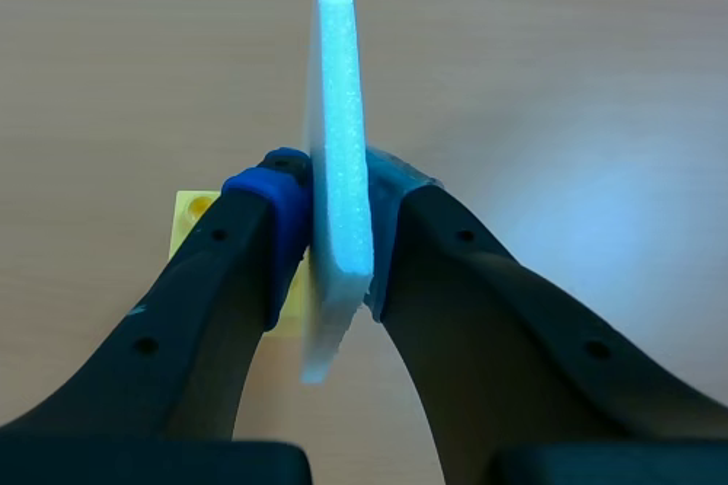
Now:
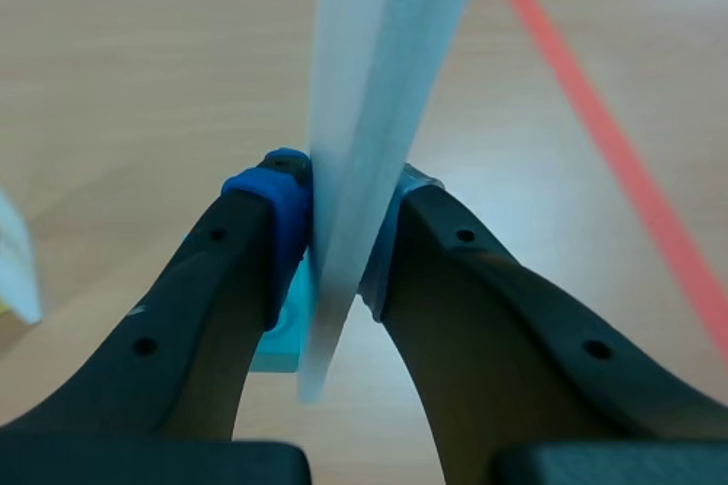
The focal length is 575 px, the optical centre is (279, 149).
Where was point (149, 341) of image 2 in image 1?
on the gripper
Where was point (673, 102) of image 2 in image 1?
out of view
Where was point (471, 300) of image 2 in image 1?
on the gripper
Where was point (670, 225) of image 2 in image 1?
out of view
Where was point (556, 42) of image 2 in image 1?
out of view
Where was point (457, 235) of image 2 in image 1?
on the gripper
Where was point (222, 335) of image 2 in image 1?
on the gripper
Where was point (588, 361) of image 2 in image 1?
on the gripper
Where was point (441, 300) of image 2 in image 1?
on the gripper
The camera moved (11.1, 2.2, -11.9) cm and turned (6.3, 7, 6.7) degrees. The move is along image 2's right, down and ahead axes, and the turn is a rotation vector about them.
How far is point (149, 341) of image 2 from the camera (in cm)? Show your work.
Match in image 1: it moves with the camera, so can't triangulate
Depth ≈ 7.0 cm
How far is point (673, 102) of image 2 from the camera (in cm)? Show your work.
Match in image 1: out of view, so can't triangulate
Depth ≈ 34.1 cm
